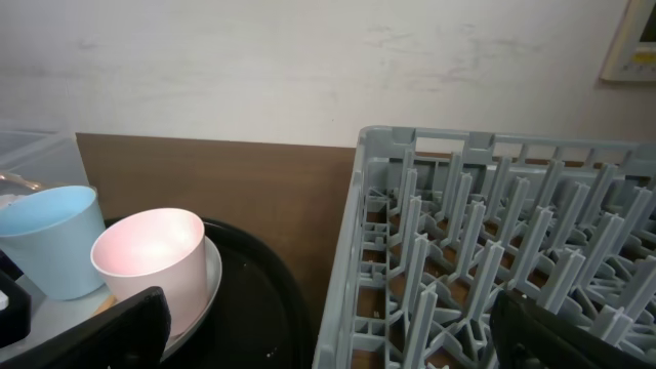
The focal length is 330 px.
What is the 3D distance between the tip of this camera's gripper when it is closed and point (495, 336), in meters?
0.05

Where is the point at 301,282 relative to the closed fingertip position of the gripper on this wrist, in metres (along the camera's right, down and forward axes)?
(-0.023, 0.063, 0.237)

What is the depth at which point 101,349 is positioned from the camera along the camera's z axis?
0.07m

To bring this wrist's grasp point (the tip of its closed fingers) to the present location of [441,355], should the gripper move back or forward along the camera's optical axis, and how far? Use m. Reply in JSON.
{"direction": "forward", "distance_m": 0.154}

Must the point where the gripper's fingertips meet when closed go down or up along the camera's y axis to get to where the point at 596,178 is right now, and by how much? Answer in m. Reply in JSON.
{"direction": "up", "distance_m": 0.041}

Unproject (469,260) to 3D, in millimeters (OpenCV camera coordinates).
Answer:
(137, 73, 313)

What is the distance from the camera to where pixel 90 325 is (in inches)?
2.70

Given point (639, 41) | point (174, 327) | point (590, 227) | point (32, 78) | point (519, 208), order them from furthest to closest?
1. point (32, 78)
2. point (639, 41)
3. point (590, 227)
4. point (519, 208)
5. point (174, 327)

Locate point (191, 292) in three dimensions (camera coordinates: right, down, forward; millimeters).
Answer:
(-99, 80, 245)

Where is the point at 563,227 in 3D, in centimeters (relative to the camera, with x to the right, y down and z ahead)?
(24.3, 4.4, 33.7)

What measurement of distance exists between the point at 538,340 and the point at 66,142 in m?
0.50

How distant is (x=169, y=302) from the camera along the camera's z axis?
234mm

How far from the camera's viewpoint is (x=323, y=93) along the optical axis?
583 millimetres

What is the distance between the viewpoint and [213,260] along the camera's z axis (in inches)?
12.47

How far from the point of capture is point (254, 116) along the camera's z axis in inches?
24.43

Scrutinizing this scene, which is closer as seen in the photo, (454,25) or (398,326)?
(398,326)

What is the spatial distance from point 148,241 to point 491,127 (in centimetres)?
54.8

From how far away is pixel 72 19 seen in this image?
22.85 inches

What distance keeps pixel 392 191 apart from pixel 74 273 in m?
0.35

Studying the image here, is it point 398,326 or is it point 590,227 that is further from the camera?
point 590,227

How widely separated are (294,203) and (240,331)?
0.687 feet

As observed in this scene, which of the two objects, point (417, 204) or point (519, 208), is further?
point (519, 208)

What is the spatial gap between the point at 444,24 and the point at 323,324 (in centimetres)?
50.1

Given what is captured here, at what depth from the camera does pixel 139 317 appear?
0.08 metres

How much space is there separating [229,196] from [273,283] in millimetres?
198

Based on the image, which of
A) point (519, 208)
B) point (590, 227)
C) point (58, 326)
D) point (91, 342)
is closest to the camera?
point (91, 342)

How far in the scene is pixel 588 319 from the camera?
0.27 m
